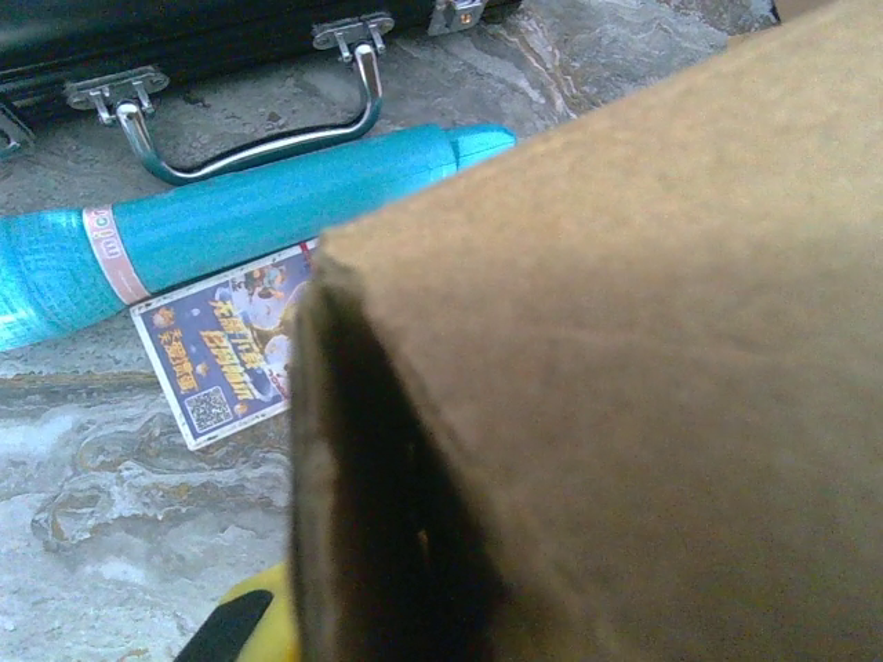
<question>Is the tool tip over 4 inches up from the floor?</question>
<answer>Yes</answer>
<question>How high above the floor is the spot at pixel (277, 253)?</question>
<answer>About 0.7 inches</answer>
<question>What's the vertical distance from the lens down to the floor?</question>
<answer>About 9.5 inches</answer>
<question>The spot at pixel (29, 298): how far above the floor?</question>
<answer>About 1.6 inches</answer>
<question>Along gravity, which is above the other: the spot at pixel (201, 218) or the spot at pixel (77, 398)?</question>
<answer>The spot at pixel (201, 218)</answer>
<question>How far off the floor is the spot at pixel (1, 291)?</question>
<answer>About 1.7 inches</answer>
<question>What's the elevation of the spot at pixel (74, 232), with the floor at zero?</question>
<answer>About 1.6 inches</answer>
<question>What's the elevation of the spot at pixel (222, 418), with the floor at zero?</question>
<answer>About 0.7 inches</answer>
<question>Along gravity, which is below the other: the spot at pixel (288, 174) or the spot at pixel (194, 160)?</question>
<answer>The spot at pixel (194, 160)</answer>
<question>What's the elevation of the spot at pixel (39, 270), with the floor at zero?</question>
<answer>About 1.7 inches</answer>
